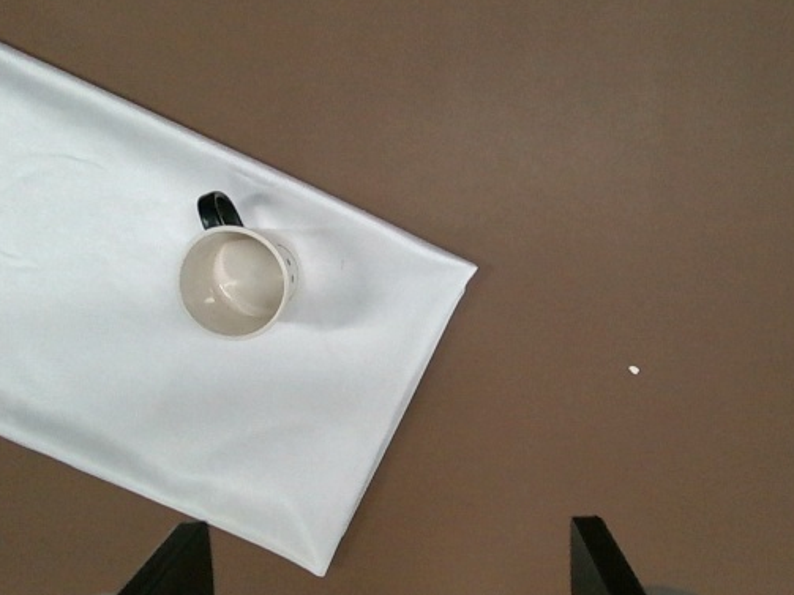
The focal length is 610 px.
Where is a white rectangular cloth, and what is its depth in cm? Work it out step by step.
Pixel: (67, 349)
Opposite edges: (55, 456), (201, 136)
Span in the image = √((201 - 55)² + (456 - 136)²) = 352 px
True span ≈ 34.8 cm
Distance = focal length · true span / span in the image = 610 · 34.8 / 352 = 60.3 cm
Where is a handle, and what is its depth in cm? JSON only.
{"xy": [217, 212], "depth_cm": 51.3}
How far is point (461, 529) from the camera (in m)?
0.63
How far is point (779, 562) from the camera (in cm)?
63.9
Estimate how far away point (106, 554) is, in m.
0.62
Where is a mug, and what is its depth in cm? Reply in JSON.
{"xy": [237, 275], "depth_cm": 58.3}
